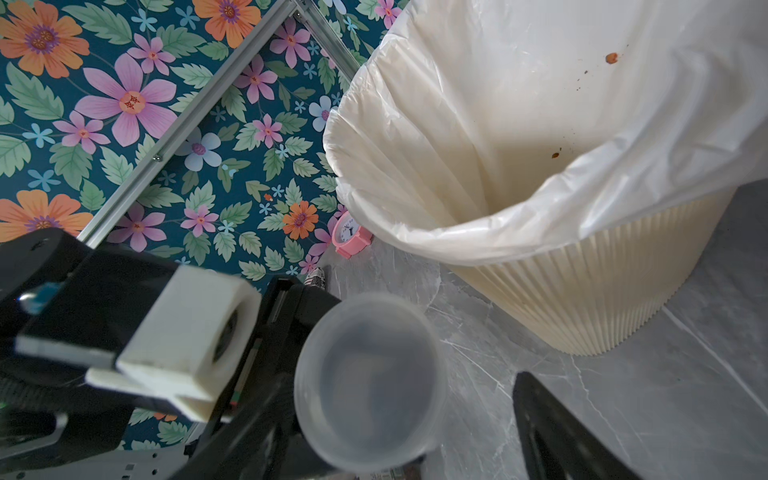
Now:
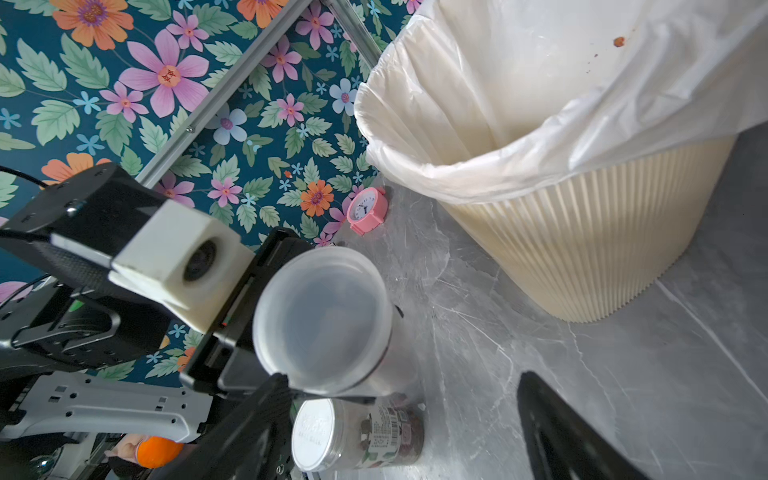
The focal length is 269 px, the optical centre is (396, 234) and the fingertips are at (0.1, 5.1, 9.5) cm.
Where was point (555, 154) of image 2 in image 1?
[560, 223]
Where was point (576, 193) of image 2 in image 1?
[584, 250]
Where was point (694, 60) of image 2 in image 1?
[742, 102]
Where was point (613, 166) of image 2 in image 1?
[628, 222]
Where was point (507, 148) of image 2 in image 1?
[499, 217]
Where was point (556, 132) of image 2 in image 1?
[563, 199]
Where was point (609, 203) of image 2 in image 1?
[619, 254]
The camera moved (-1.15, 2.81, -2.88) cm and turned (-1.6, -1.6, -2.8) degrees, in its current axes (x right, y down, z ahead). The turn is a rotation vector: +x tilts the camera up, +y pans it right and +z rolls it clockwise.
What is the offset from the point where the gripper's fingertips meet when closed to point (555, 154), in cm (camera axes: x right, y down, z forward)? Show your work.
Same point in image 1: (560, 223)
Lens distortion: small
With the camera's turn undone = (560, 223) rotated by (1.6, 1.6, 2.8) degrees = (571, 224)
Disparity in y = 224 − 154 = 70 px
Pixels from centre = 224 − 234 = -10 px
Depth = (focal length × move down − pixels from centre × move ahead) / disparity = (269 × 2.81 − (-10) × (-2.88)) / 70 = (755.89 − 28.8) / 70 = 727.09 / 70 = 10.4 cm
Right of the camera ≈ 6.1 cm
Down from the camera ≈ -2.9 cm
Offset = (right, down, depth) − fingertips = (6.1, -2.9, 10.4) − (0.1, 5.1, 9.5) = (6.0, -8.0, 0.9) cm
Would the fingertips close on that exact spot? no
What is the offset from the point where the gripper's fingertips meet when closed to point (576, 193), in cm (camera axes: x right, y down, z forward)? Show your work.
Same point in image 1: (584, 250)
Lens distortion: small
With the camera's turn undone = (584, 250) rotated by (1.6, 1.6, 2.8) degrees = (594, 252)
Disparity in y = 252 − 193 = 59 px
Pixels from centre = 252 − 234 = 18 px
Depth = (focal length × move down − pixels from centre × move ahead) / disparity = (269 × 2.81 − 18 × (-2.88)) / 59 = (755.89 − (-51.84)) / 59 = 807.73 / 59 = 13.7 cm
Right of the camera ≈ 9.1 cm
Down from the camera ≈ -1.9 cm
Offset = (right, down, depth) − fingertips = (9.1, -1.9, 13.7) − (0.1, 5.1, 9.5) = (9.0, -7.0, 4.2) cm
Would the fingertips close on that exact spot? no
